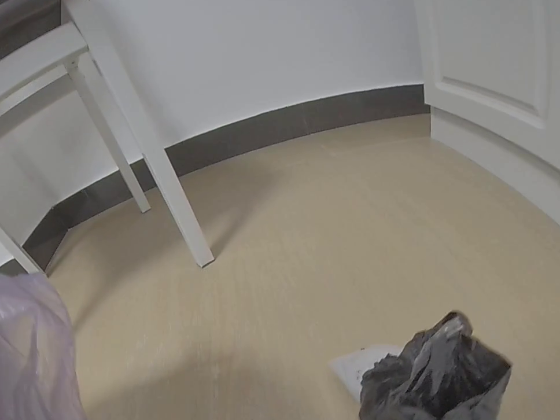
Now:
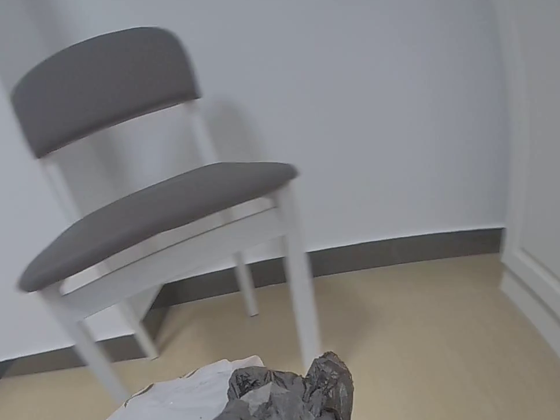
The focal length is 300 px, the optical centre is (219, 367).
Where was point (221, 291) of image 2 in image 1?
[116, 201]
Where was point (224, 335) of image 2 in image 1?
[114, 238]
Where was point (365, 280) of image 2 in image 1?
[273, 153]
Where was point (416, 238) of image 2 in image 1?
[327, 102]
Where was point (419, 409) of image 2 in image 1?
[338, 254]
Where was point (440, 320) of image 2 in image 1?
[361, 170]
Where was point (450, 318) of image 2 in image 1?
[373, 166]
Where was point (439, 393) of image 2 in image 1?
[365, 233]
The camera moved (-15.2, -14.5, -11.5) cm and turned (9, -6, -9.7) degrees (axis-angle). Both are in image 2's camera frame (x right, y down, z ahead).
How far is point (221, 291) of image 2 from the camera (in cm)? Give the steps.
Same point in image 1: (116, 201)
Lens distortion: too large to triangulate
Estimated depth ≈ 103.1 cm
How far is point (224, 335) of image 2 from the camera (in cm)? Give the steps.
Same point in image 1: (114, 238)
Lens distortion: too large to triangulate
Estimated depth ≈ 86.2 cm
